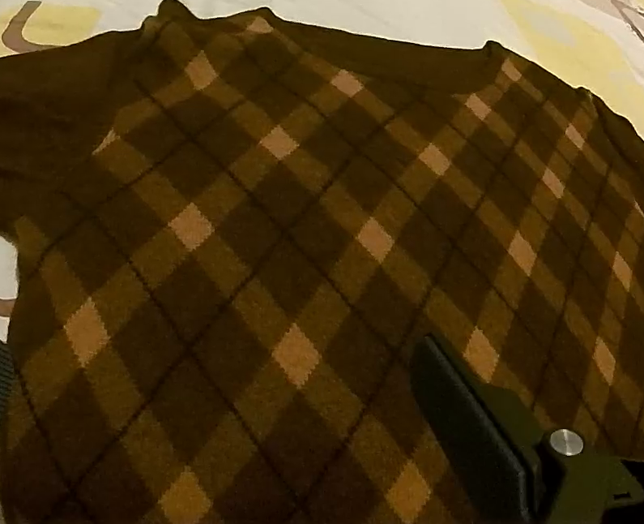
Can you tell me which is farther away, the spot at (271,407) or the spot at (417,53)?
[A] the spot at (417,53) [B] the spot at (271,407)
A
distance from camera to the spot at (167,3)?
[A] 11.1 inches [B] 3.2 inches [C] 6.0 inches
A
The spot at (612,144) vs the spot at (168,285): how much deeper into the scene is the first?
[A] 5.9 inches [B] 3.3 inches
A
Estimate the camera's range to the spot at (322,397).
[A] 4.8 inches [B] 11.7 inches [C] 18.3 inches [D] 7.5 inches
D
Can you measure the spot at (167,3) to the spot at (271,407)?
[A] 10.2 inches [B] 18.1 inches [C] 3.2 inches [D] 5.7 inches
A
From this vantage point, how far off is the spot at (41,428)?
[A] 9.2 inches [B] 6.1 inches [C] 4.0 inches [D] 13.9 inches
B
